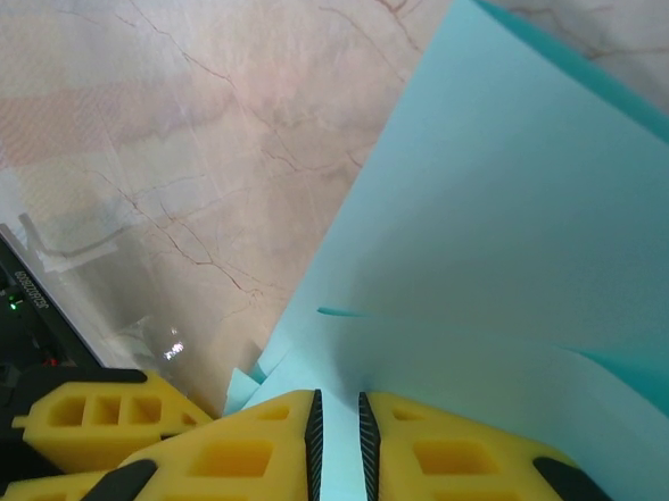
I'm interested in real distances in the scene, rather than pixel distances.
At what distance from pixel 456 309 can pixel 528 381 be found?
0.045 ft

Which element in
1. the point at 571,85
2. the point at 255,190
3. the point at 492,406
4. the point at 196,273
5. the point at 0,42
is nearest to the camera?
the point at 571,85

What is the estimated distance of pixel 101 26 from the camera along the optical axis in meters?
0.11

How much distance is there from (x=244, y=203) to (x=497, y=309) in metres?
0.06

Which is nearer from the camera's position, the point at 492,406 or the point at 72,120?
the point at 492,406

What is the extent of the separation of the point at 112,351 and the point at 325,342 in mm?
193

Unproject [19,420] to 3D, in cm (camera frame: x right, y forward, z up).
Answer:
(-9.8, 13.9, -5.3)

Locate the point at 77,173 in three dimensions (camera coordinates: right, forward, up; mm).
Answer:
(-95, 165, 29)

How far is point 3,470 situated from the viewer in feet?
0.47

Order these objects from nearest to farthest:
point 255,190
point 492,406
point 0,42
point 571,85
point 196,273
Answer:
point 571,85 → point 492,406 → point 255,190 → point 196,273 → point 0,42

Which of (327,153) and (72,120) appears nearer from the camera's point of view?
(327,153)

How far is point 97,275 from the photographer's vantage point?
202mm

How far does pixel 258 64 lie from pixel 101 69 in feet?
0.22

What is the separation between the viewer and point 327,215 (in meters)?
0.08

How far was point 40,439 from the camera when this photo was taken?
137 millimetres

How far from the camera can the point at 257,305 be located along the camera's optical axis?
0.362 feet

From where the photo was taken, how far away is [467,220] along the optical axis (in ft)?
0.20

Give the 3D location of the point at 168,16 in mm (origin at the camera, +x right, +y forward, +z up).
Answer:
(-33, 89, 47)

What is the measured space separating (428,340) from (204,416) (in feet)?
0.38

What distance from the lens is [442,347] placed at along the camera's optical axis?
2.83 inches

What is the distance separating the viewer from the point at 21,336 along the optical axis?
1.011 feet

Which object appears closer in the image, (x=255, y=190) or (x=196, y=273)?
(x=255, y=190)
